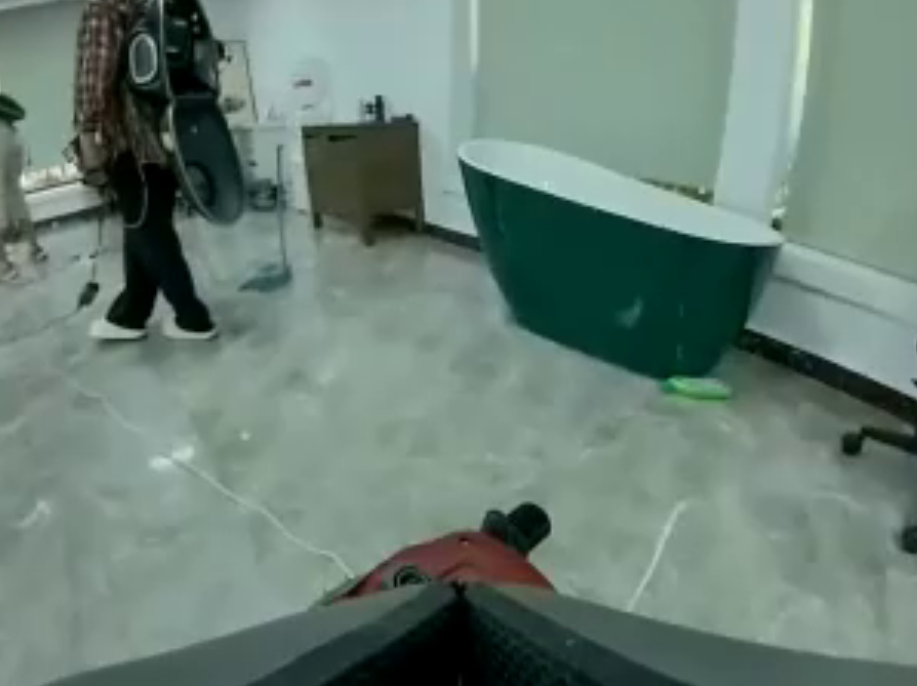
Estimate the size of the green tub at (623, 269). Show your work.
Physical size ≈ 101.4 cm
Edges: (475, 219), (746, 313)
Size in the image = √((746 − 475)² + (313 − 219)²) = 287 px
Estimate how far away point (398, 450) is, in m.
1.22
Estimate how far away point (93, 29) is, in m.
1.02
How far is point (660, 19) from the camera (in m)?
1.66
